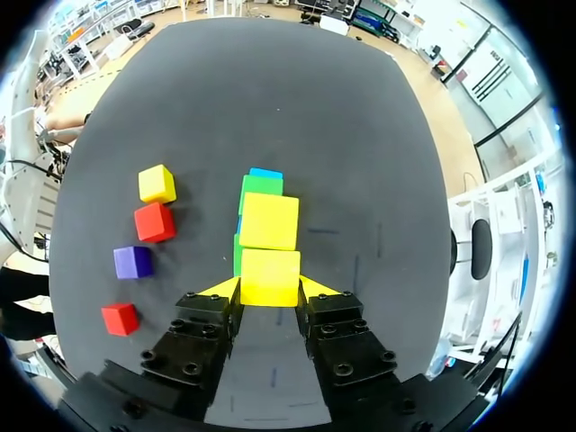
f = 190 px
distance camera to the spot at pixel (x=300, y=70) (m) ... 0.253
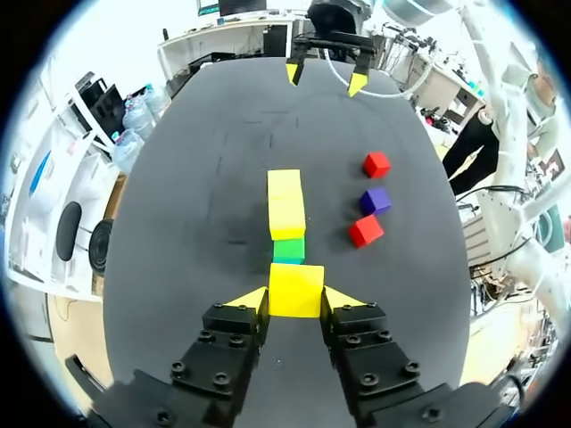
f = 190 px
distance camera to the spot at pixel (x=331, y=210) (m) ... 0.264
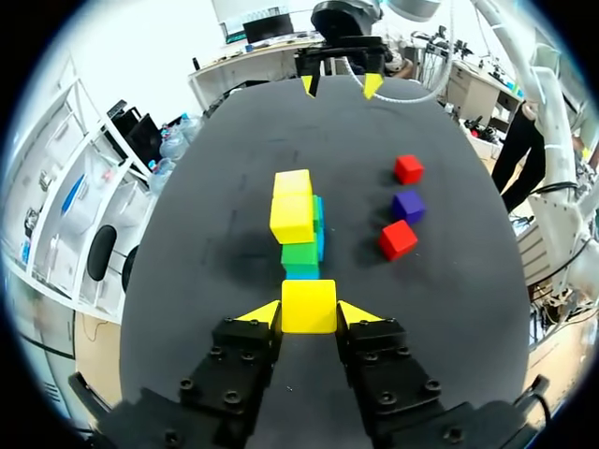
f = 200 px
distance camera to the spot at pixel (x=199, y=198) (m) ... 0.306
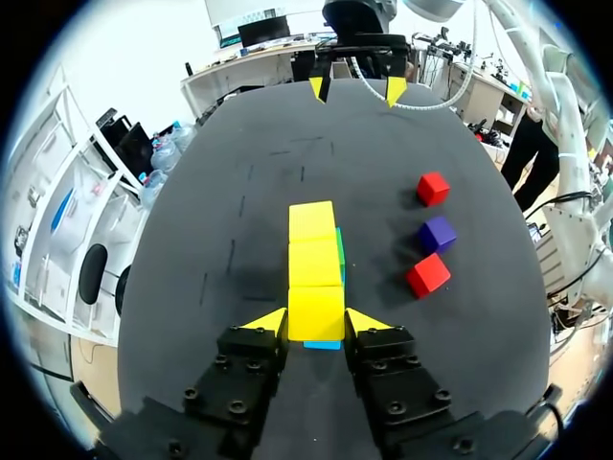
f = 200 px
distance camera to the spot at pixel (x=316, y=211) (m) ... 0.131
